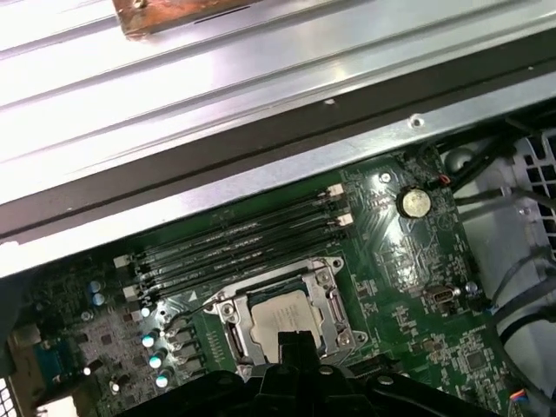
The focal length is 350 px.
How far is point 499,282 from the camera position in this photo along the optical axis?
10.32 inches

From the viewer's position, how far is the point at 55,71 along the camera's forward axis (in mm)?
257

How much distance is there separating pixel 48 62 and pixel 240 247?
202 millimetres

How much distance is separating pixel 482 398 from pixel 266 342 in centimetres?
16.3

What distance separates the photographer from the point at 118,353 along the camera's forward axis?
23.7 centimetres

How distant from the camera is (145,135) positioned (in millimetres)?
261

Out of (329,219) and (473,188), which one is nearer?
(329,219)

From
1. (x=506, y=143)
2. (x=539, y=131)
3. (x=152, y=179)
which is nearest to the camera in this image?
(x=152, y=179)

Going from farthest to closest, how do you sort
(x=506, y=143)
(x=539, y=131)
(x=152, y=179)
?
(x=506, y=143), (x=539, y=131), (x=152, y=179)

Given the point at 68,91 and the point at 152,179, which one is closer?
the point at 152,179

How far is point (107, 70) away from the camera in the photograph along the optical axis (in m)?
0.259

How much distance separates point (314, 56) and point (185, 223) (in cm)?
16.1

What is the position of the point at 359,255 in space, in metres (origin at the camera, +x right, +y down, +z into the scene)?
(0.059, 0.031, 0.244)

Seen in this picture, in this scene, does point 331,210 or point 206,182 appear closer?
point 206,182

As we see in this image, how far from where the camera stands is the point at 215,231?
0.239m

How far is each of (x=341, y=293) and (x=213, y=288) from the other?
90 mm

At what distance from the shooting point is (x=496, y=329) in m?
0.238

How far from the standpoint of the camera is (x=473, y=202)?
263 mm

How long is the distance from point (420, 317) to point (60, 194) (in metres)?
0.237

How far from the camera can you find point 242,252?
23.9 centimetres

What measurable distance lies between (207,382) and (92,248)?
0.174ft

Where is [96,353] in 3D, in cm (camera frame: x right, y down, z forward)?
(-12.4, 9.8, 23.7)

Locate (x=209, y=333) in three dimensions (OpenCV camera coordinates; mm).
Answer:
(-46, 84, 239)
